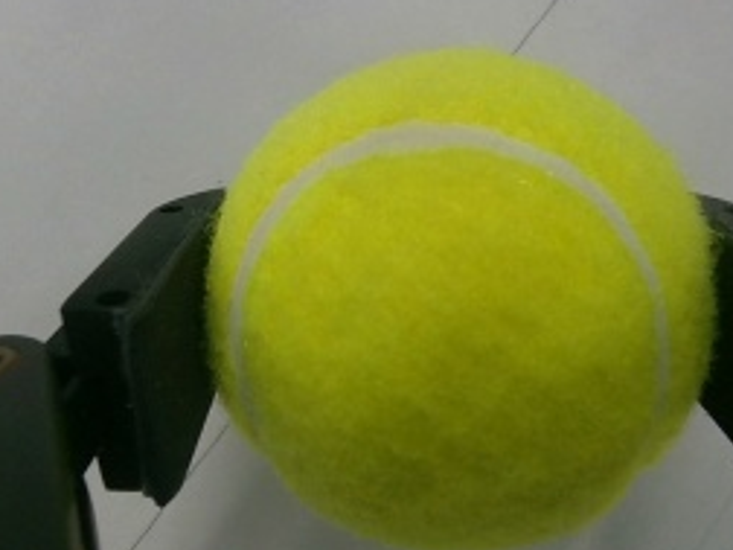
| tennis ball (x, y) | (461, 295) |
